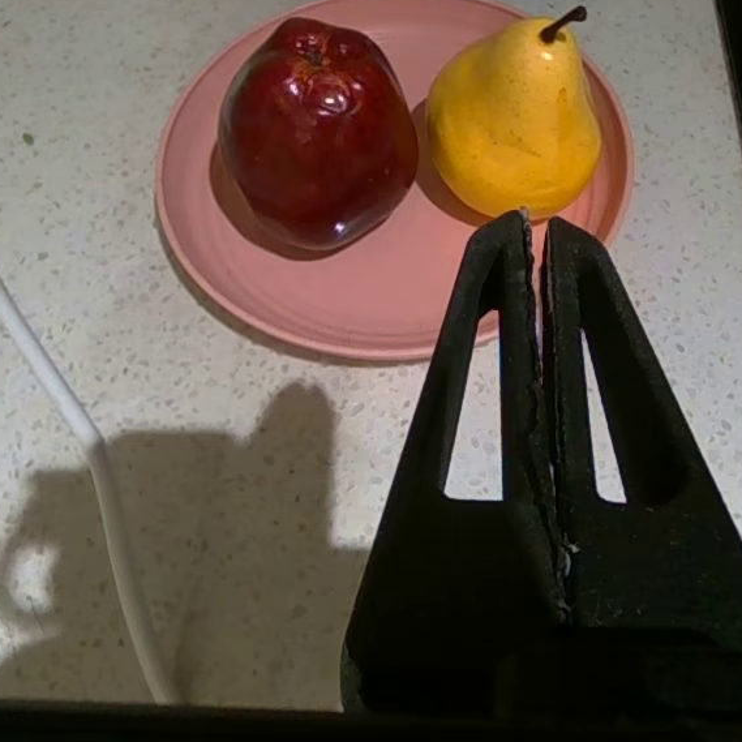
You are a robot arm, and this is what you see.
Q: With the dark red apple as the fixed target, is the pink plate seen at <351, 303> moved down or up in the image?
(a) down
(b) up
A: (b)
Q: Is the dark red apple narrow enough for the robot's fingers, which open to 1 inch?
(a) Yes
(b) No
A: (b)
